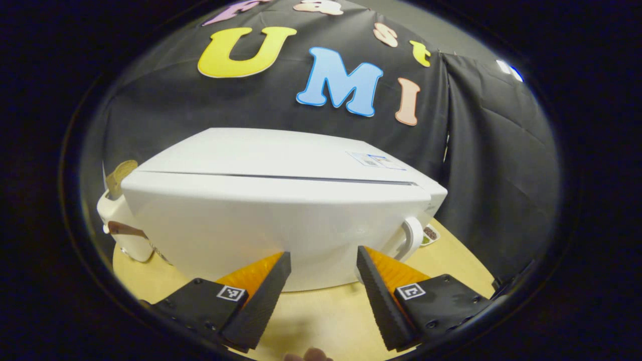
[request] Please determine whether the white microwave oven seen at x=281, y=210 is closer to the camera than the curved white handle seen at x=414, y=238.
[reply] yes
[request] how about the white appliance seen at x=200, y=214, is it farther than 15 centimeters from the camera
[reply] no
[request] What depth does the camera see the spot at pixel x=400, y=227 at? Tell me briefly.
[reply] Along the camera's viewing axis, the spot at pixel x=400, y=227 is 18.9 centimeters out.
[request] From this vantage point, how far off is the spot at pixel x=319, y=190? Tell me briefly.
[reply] Looking through the camera, the spot at pixel x=319, y=190 is about 13.2 centimeters away.
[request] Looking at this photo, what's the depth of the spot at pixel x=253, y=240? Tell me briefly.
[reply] The depth of the spot at pixel x=253, y=240 is 13.2 centimeters.
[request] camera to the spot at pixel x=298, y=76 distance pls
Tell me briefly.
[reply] From where the picture was taken, the spot at pixel x=298, y=76 is about 47.5 centimeters away.
